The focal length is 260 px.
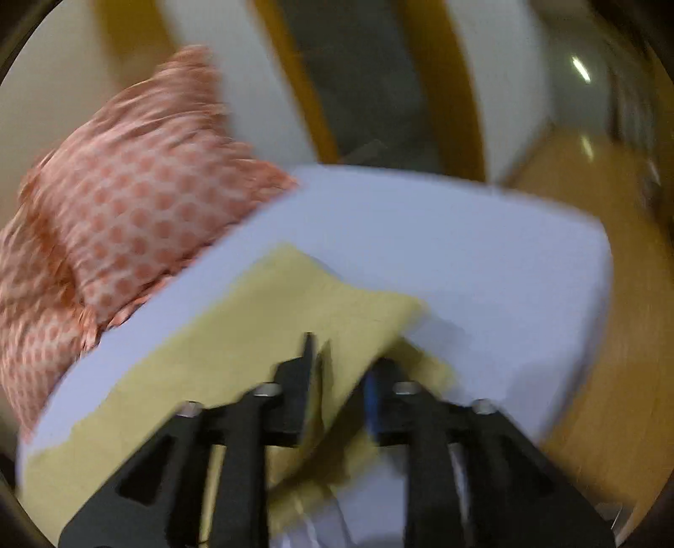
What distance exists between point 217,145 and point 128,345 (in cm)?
33.3

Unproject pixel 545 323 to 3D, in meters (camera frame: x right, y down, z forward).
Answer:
(0.112, 0.026, 0.104)

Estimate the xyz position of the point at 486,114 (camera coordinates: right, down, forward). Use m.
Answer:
(0.841, -0.899, 1.069)

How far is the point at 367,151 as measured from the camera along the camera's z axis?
1.073 metres

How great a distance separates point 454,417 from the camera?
68 mm

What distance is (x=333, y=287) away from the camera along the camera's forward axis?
17.9 centimetres

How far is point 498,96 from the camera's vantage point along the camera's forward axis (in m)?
1.087

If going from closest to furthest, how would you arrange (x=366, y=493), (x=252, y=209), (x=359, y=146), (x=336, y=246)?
(x=366, y=493) → (x=336, y=246) → (x=252, y=209) → (x=359, y=146)

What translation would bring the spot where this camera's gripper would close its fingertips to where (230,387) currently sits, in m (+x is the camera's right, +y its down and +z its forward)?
(-0.069, 0.035, 0.016)

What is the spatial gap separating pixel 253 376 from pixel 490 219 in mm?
212

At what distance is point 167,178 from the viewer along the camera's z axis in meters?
0.301

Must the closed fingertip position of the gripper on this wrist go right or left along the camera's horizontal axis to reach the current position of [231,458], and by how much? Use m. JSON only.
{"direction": "left", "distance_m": 0.027}

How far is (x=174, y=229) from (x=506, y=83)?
2.004 metres

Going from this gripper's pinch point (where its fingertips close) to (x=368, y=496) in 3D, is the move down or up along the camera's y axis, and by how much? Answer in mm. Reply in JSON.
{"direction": "down", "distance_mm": 58}

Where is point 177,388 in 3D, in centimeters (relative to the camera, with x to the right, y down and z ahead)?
(-12.2, 8.6, 15.7)

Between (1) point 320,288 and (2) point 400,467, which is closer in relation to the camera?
(2) point 400,467

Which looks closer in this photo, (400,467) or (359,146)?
(400,467)

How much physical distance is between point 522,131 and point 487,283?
86.59 inches

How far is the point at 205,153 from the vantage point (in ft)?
1.102

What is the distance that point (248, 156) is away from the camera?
0.425 m

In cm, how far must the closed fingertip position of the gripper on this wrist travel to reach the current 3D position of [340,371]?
2.1

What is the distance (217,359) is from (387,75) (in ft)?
4.375

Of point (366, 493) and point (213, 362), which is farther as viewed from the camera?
point (213, 362)

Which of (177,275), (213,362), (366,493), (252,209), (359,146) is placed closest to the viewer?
(366,493)

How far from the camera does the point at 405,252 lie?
0.191m

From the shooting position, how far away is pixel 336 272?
202mm

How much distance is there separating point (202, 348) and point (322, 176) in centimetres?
32.7
